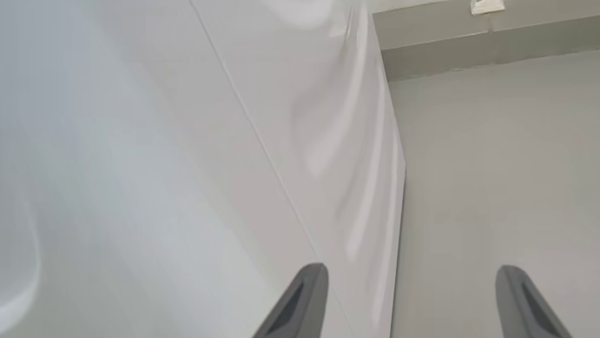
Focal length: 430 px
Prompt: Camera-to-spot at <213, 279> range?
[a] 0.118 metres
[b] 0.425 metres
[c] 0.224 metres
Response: c

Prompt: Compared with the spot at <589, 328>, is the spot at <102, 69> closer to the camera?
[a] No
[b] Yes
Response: b

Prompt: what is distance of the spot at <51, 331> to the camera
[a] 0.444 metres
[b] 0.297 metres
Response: b

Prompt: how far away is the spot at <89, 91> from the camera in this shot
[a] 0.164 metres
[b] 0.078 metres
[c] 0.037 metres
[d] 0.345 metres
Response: a

